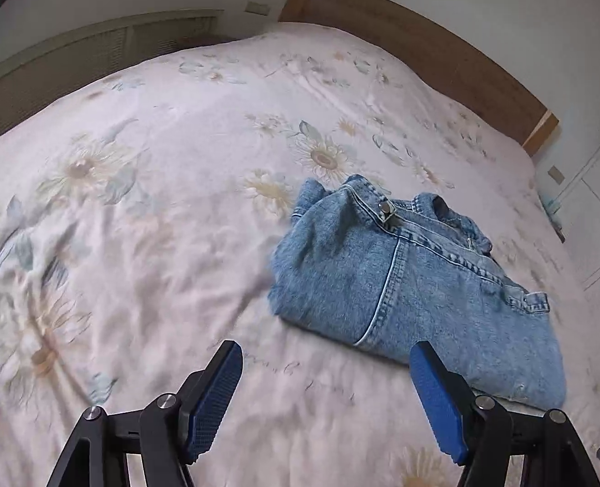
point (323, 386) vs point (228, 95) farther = point (228, 95)
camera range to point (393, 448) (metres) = 0.198
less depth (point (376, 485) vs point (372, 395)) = point (376, 485)
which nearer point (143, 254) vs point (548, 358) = point (143, 254)
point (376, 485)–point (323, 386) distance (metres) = 0.110
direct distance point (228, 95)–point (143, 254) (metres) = 0.428
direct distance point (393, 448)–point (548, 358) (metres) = 0.348
